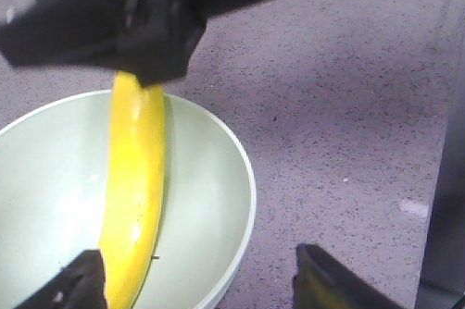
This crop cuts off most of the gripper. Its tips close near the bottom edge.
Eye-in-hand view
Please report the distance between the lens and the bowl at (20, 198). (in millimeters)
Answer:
Approx. 338 millimeters.
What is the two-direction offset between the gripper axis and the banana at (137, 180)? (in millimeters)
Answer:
Left: 38 millimeters, down: 45 millimeters.
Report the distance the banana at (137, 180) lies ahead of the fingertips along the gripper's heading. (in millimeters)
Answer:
Approx. 196 millimeters.
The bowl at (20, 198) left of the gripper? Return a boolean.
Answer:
True
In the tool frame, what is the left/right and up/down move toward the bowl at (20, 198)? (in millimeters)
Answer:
Left: 127 millimeters, down: 66 millimeters.
